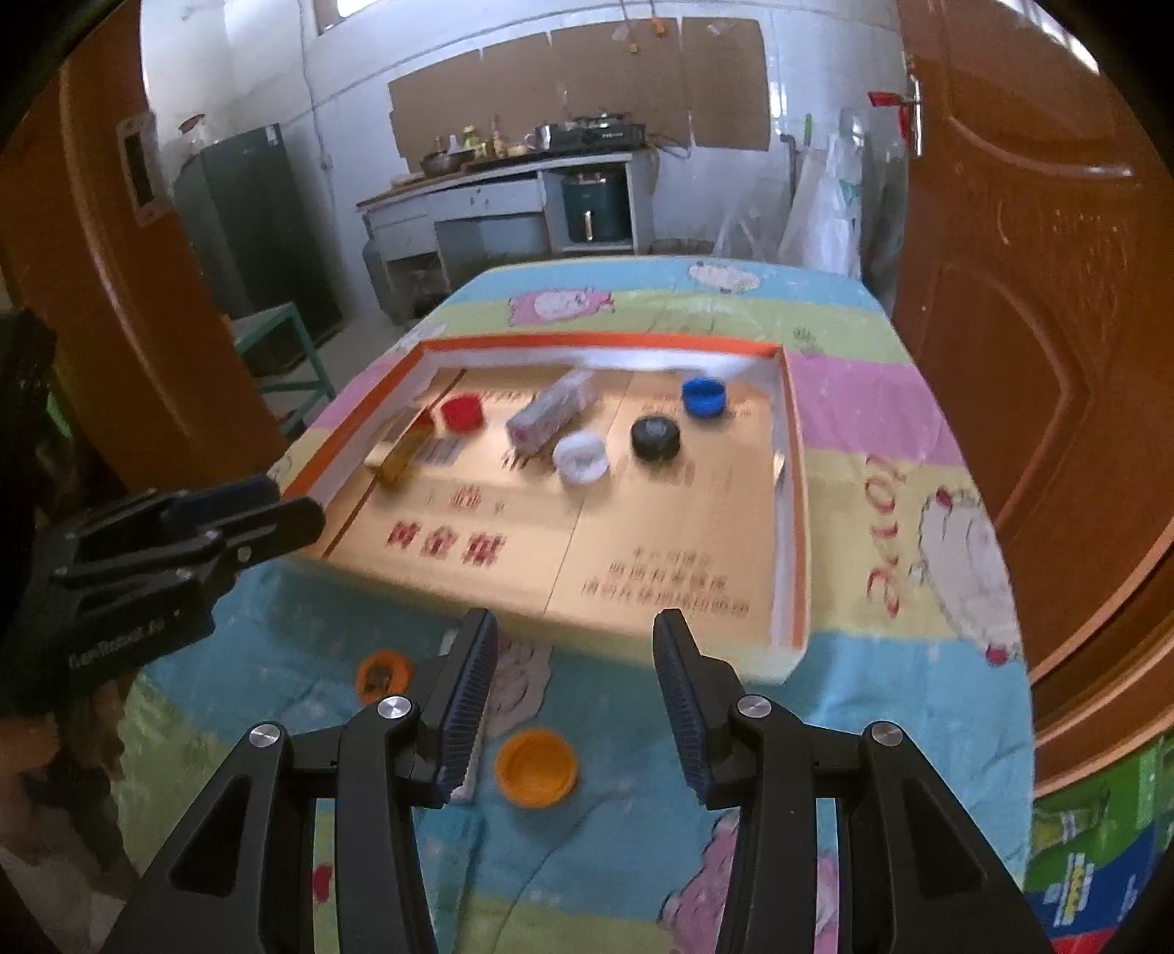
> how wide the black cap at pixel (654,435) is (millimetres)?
28 mm
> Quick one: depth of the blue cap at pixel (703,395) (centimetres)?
28.6 cm
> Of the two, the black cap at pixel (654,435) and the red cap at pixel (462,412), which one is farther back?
the red cap
